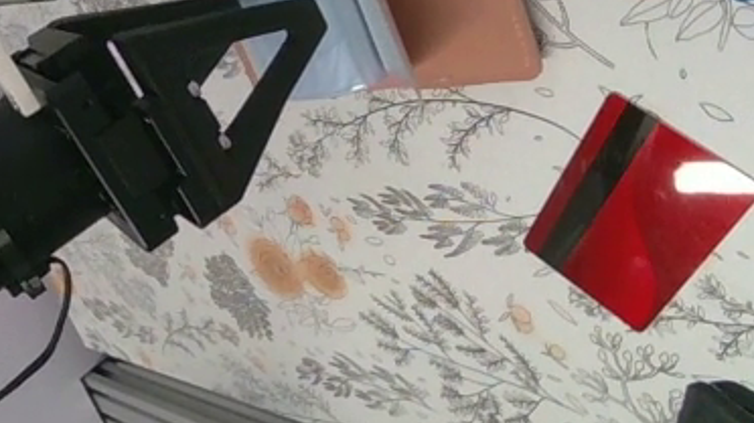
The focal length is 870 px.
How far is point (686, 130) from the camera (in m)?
0.271
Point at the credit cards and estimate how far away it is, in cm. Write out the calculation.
Location: (637, 209)
Edges: (565, 168), (704, 262)
Apparent size = sqrt((704 - 565)**2 + (262 - 168)**2) = 168 px
Physical size ~ 5.4 cm
Distance = focal length * physical size / apparent size = 870 * 5.4 / 168 = 28.0 cm
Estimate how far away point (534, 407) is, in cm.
38.5
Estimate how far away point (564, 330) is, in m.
0.350
